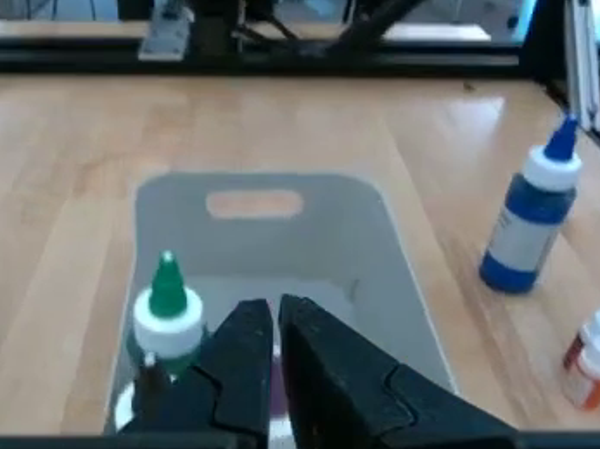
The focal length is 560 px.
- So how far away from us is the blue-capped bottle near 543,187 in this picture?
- It's about 0.308 m away.
